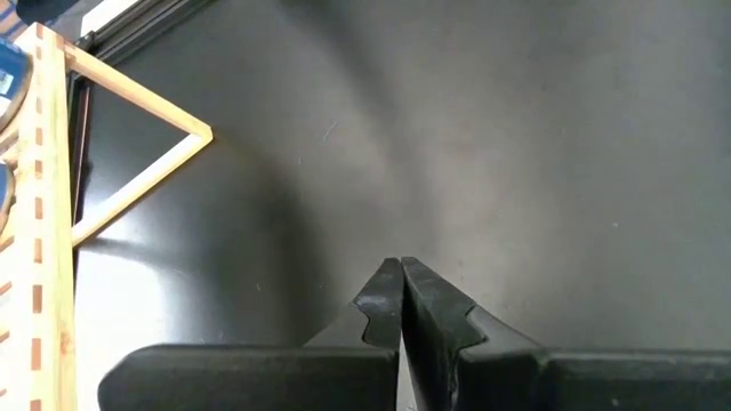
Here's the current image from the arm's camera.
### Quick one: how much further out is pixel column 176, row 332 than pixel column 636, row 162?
Roughly 12.6 cm.

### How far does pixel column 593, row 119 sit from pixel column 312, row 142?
Roughly 22.7 cm.

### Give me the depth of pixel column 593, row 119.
Roughly 24.8 cm.

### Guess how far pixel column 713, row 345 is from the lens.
Roughly 19.4 cm.

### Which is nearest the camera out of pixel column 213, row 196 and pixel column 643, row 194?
Pixel column 643, row 194.

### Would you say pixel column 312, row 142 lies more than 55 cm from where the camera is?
No.

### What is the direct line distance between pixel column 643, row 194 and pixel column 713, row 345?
Roughly 8.7 cm.

